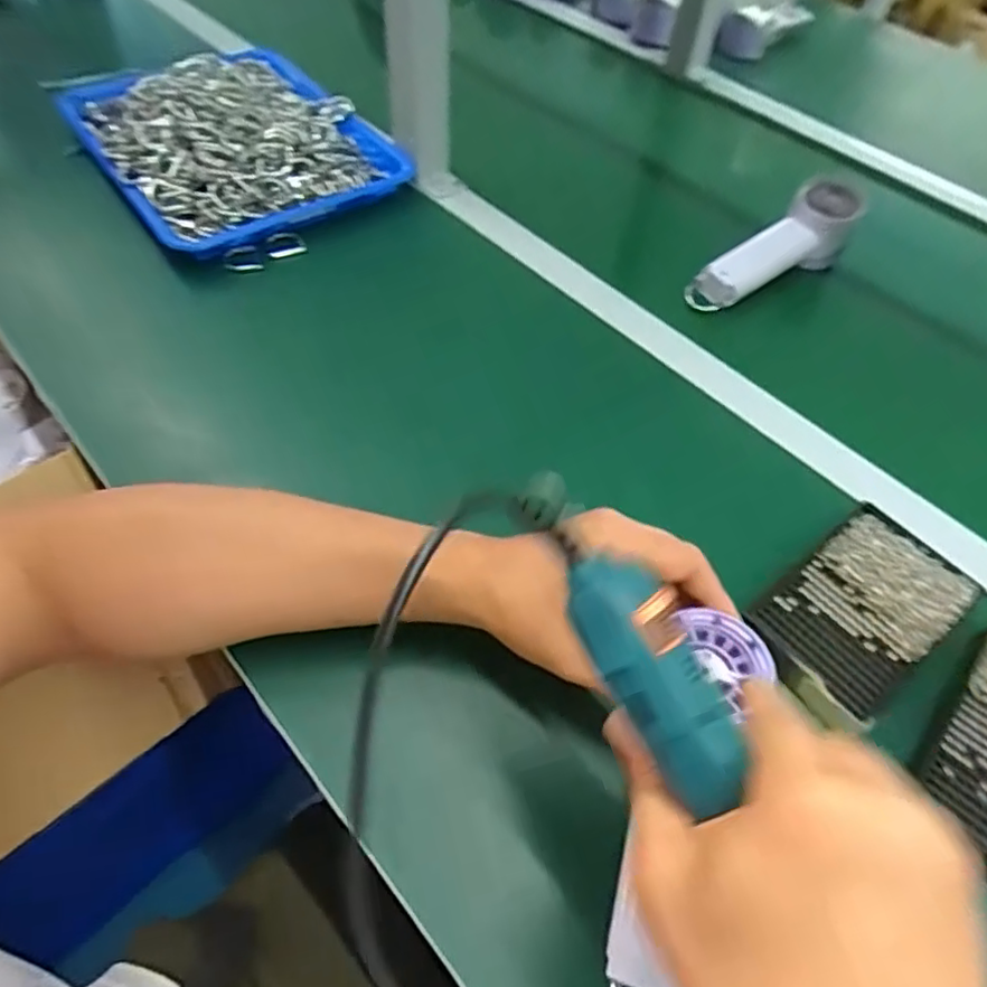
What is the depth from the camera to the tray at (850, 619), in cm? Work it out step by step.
Edges: (918, 540), (792, 691)
Actual size parallel to the image plane ≈ 12.2 cm
Size in the image = √((918 - 792)² + (691 - 540)²) = 197 px
Focal length ≈ 680 px
Depth = focal length · actual size / size in the image = 680 · 12.2 / 197 = 42.1 cm
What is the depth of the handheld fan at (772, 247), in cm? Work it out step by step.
Edges: (698, 312), (851, 185)
Actual size parallel to the image plane ≈ 18.5 cm
Size in the image = √((851 - 698)² + (312 - 185)²) = 199 px
Depth = focal length · actual size / size in the image = 680 · 18.5 / 199 = 63.2 cm
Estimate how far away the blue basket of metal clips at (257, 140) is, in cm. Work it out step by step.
Edges: (56, 95), (412, 178)
Actual size parallel to the image plane ≈ 36.5 cm
Size in the image = √((412 - 56)² + (178 - 95)²) = 366 px
Depth = focal length · actual size / size in the image = 680 · 36.5 / 366 = 67.8 cm
